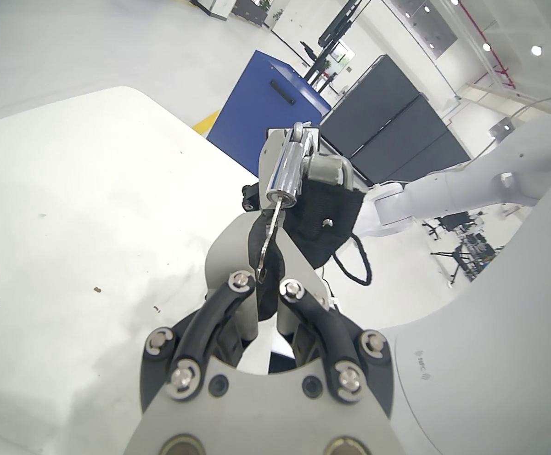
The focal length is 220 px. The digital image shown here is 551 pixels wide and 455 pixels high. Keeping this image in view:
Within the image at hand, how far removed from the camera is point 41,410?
17.9cm

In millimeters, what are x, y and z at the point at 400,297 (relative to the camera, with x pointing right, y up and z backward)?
(1449, -808, -2546)

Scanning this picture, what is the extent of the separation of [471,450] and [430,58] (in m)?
7.07

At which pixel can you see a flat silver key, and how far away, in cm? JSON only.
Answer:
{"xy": [271, 233], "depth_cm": 12.2}

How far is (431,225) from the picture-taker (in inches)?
216.46

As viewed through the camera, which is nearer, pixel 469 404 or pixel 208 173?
pixel 469 404

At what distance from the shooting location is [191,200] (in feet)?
1.58

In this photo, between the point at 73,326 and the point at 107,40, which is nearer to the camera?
the point at 73,326

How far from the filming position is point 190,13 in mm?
3974

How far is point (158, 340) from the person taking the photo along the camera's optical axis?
0.228ft

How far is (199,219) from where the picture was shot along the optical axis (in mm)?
465

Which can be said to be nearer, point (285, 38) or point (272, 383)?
point (272, 383)

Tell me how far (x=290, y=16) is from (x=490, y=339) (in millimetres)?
7354

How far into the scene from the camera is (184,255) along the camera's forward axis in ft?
1.28

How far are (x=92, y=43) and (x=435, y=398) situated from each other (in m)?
2.79

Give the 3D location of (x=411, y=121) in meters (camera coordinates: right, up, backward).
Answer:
(2.200, 1.715, -3.549)

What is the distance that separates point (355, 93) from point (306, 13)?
11.405 ft

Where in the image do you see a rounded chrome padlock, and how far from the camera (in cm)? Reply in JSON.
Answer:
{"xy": [285, 168], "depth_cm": 13.5}

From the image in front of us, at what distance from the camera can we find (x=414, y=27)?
4784 millimetres
